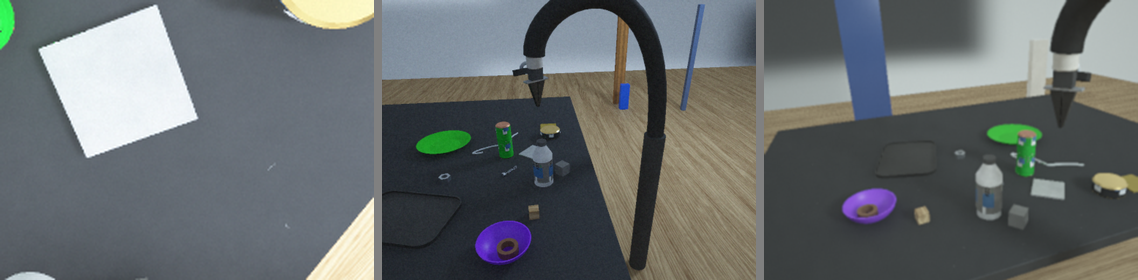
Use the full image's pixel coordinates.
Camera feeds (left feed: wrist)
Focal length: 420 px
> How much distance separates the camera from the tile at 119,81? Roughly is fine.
29 centimetres.
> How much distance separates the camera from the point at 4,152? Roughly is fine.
30 centimetres.
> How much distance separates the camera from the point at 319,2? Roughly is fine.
25 centimetres.
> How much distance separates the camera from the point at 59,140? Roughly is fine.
30 centimetres.
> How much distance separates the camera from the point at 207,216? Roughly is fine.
34 centimetres.
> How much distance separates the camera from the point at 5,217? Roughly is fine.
32 centimetres.
